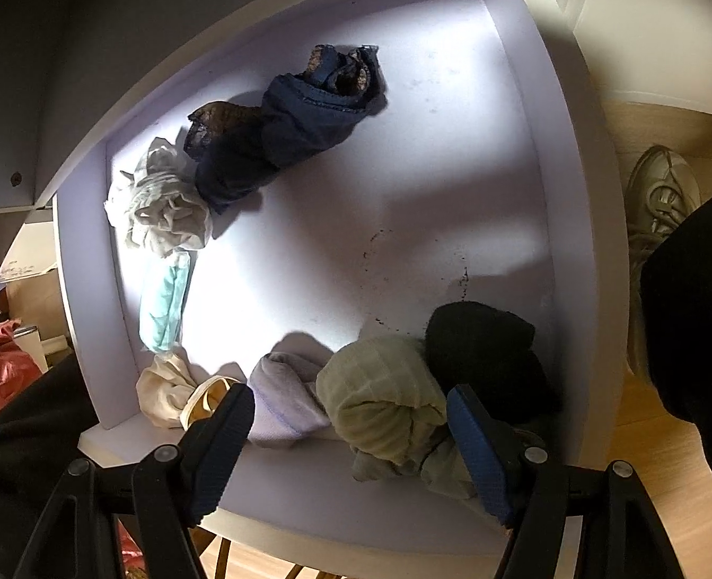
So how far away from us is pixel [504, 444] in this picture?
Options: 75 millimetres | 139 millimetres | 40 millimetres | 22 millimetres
75 millimetres
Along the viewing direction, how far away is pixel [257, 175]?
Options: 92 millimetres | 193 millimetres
193 millimetres
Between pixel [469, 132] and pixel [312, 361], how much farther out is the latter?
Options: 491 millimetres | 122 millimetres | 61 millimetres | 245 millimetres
61 millimetres
